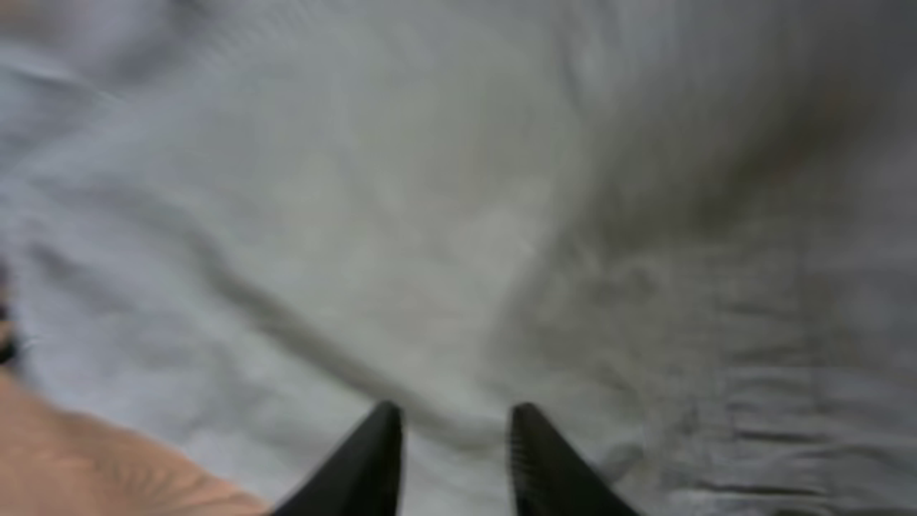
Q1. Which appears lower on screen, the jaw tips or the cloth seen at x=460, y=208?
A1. the jaw tips

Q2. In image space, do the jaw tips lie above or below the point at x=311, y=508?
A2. above

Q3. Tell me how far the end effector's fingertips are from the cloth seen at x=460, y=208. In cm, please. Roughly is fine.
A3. 8cm

